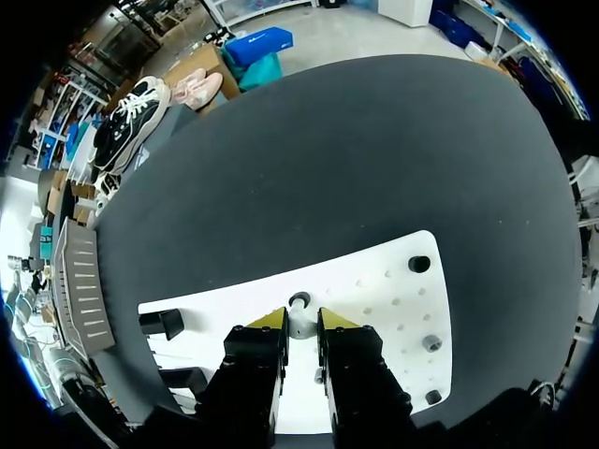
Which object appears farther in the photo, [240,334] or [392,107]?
[392,107]

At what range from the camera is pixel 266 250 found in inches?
5.62

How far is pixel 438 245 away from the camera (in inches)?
4.69

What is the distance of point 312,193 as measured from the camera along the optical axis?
0.140 meters

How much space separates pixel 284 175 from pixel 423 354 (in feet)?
0.568

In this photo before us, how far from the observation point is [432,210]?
122 millimetres

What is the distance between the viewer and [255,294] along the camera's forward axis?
5.25 inches

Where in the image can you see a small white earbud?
[299, 317]

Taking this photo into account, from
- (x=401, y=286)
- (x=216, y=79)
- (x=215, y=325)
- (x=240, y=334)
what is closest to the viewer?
(x=240, y=334)

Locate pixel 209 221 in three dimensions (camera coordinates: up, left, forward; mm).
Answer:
(12, 81, 156)

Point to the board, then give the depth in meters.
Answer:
(393, 299), 0.115 meters

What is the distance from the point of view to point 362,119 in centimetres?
13.9

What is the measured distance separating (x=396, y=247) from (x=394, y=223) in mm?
19

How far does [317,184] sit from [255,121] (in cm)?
9.0

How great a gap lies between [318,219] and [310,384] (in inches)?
5.00

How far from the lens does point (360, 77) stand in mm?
144

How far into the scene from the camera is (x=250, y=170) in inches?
6.00

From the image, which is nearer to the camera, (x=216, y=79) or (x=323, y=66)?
(x=323, y=66)

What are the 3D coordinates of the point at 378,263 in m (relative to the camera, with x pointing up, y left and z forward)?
(-0.018, -0.048, 0.120)
